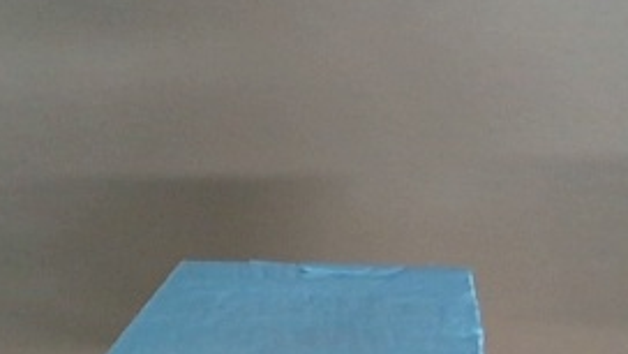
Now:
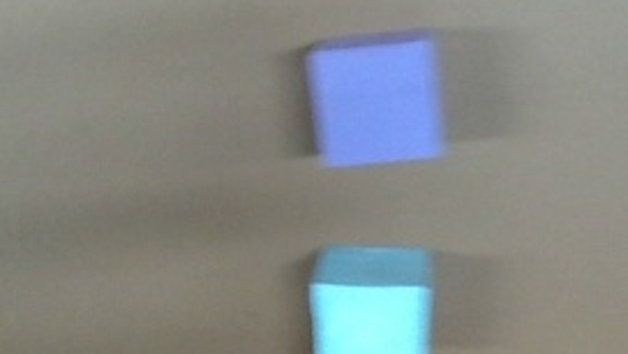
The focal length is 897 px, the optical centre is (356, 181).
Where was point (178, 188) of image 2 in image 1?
[143, 51]
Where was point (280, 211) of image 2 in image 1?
[338, 105]
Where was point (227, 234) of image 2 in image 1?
[233, 145]
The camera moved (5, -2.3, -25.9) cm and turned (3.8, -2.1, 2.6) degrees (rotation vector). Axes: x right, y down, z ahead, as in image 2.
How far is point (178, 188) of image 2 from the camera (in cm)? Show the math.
Match in image 1: (143, 51)
Lens distortion: small
Without the rotation = (143, 51) rotated by (-3.8, 2.1, -2.6) degrees = (175, 121)
Disparity in y = 121 − 188 = -67 px
Pixels from centre = 121 − 181 = -60 px
Depth = (focal length × move down − pixels from centre × move ahead) / disparity = (897 × (-2.3) − (-60) × (-25.9)) / (-67) = (-2063.1 − 1554) / (-67) = -3617.1 / (-67) = 54.0 cm
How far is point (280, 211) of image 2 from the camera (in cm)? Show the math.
Match in image 1: (338, 105)
Lens distortion: small
Without the rotation = (338, 105) rotated by (-3.8, 2.1, -2.6) degrees = (369, 165)
Disparity in x = 369 − 280 = 89 px
Pixels from centre = 369 − 356 = 13 px
Depth = (focal length × move right − pixels from centre × move ahead) / disparity = (897 × 5 − 13 × (-25.9)) / 89 = (4485 − (-336.7)) / 89 = 4821.7 / 89 = 54.2 cm
